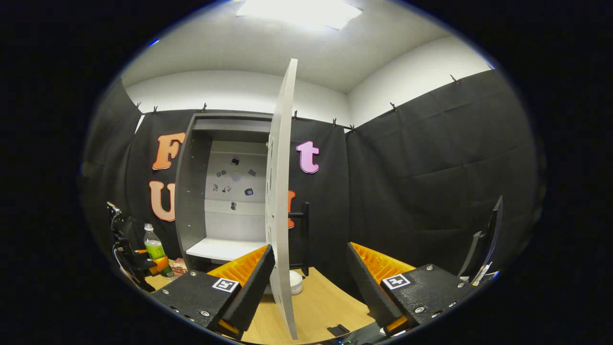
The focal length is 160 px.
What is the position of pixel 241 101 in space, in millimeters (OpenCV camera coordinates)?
(-833, -1065, 1599)

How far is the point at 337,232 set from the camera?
119.5cm

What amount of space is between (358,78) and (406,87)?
1.02 metres

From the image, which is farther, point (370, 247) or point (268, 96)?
point (268, 96)

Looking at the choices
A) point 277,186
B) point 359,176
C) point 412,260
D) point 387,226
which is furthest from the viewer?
point 359,176

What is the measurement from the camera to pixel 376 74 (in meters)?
1.62

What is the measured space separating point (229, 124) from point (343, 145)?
1.10m

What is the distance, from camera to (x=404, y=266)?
0.08 metres

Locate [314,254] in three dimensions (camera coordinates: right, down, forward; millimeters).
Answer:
(66, 730, 1095)

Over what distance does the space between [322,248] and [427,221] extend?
84.5 centimetres

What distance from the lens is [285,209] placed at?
0.616 feet

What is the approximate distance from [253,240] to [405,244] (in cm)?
92.4

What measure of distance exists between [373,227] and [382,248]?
0.20 meters

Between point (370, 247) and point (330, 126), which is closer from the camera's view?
point (370, 247)

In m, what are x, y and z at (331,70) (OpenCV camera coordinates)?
(0.369, -1.804, 1.774)

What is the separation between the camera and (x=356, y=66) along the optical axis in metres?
1.62

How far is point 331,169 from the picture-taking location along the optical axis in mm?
1316

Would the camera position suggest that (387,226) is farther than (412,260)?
Yes

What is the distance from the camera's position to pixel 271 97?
5.847 feet

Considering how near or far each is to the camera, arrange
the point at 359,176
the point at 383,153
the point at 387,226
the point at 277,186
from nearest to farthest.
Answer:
the point at 277,186
the point at 387,226
the point at 383,153
the point at 359,176

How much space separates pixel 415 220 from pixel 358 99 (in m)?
2.15

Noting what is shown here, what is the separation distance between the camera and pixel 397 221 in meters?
0.83

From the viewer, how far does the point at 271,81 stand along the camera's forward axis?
1.81 m
